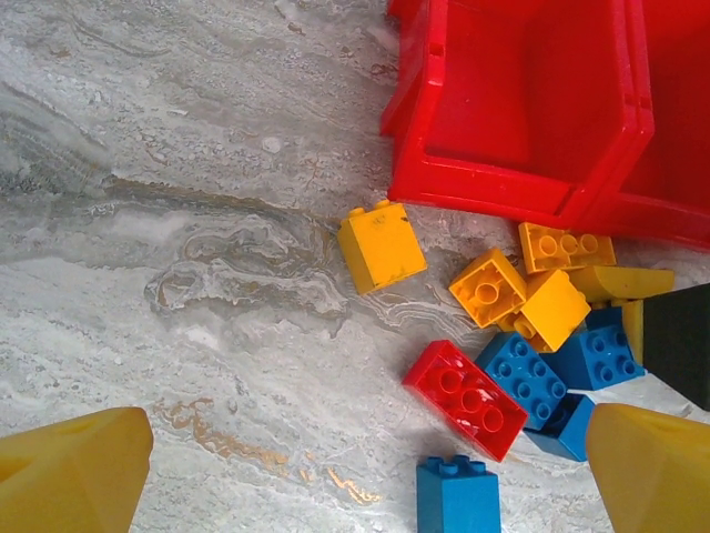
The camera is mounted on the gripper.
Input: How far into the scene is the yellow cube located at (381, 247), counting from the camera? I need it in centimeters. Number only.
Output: 22.6
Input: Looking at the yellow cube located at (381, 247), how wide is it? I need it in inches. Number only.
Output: 1.6
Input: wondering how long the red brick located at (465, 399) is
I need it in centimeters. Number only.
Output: 6.7
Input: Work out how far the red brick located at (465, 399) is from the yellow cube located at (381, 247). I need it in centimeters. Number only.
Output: 9.7
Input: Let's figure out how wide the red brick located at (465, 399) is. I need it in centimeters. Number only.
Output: 3.4
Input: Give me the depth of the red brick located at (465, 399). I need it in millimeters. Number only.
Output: 240
